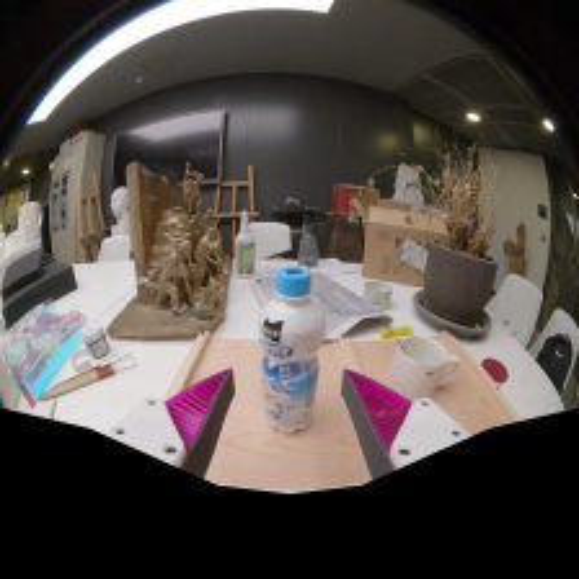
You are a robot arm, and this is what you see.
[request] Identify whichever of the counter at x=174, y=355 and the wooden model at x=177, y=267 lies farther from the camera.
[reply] the wooden model
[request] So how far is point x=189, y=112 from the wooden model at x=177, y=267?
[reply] approximately 101.2 inches
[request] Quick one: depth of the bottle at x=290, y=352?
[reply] approximately 7.7 inches
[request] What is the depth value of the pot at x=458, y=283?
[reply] approximately 16.6 inches
